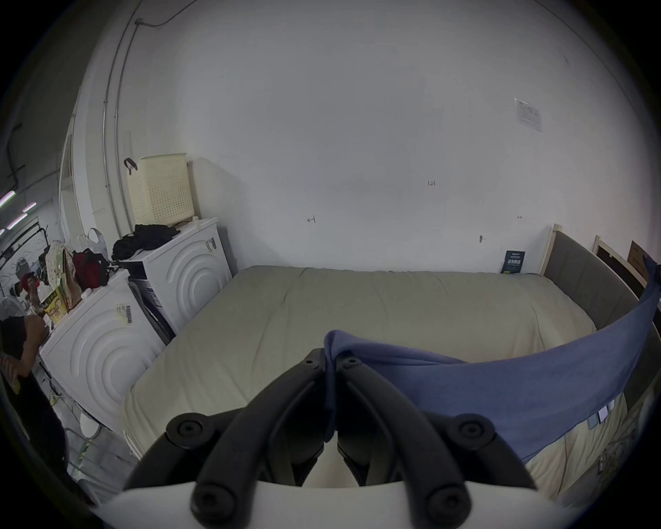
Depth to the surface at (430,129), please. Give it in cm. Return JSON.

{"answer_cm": 72.2}

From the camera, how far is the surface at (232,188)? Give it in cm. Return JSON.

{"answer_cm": 108.0}

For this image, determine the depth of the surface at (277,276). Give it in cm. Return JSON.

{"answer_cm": 105.3}

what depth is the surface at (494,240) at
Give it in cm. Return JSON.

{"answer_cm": 88.0}

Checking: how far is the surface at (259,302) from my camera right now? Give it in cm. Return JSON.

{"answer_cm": 85.1}

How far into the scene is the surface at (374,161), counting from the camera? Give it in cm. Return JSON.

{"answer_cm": 86.5}

